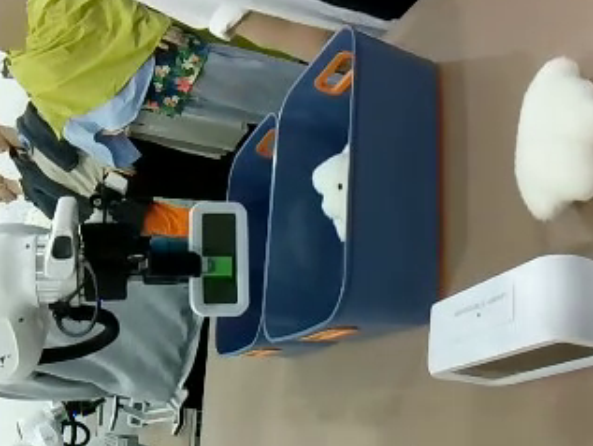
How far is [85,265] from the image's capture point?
731mm

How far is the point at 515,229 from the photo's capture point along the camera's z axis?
1.596 feet

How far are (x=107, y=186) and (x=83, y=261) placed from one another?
7.479 ft

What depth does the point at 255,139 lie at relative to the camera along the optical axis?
2.950 ft

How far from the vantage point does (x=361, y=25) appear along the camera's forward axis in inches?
32.35

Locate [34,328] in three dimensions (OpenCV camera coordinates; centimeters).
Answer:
(-29.9, 11.7, 72.7)

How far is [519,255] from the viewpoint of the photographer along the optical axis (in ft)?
1.565

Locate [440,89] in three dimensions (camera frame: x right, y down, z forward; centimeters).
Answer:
(13.6, -12.7, 62.2)

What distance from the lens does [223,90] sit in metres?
2.339

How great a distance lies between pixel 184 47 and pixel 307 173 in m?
1.528

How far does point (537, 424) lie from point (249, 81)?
2.017 meters

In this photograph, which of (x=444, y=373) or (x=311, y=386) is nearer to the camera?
(x=444, y=373)

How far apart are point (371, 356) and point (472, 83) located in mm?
286

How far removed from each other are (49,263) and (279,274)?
10.03 inches

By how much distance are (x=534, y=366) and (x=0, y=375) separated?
0.574 meters

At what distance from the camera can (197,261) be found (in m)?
0.741

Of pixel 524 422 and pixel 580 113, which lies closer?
pixel 580 113

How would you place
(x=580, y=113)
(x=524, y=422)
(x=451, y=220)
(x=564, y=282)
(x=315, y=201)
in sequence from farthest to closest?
(x=315, y=201), (x=451, y=220), (x=524, y=422), (x=580, y=113), (x=564, y=282)

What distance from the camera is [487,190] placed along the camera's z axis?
0.530 m

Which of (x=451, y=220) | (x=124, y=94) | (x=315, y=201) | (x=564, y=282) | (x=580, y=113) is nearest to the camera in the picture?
(x=564, y=282)

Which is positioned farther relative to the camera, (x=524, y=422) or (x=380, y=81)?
(x=380, y=81)

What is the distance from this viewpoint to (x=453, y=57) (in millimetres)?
611

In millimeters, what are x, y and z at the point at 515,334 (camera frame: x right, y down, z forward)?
(120, 59, 355)
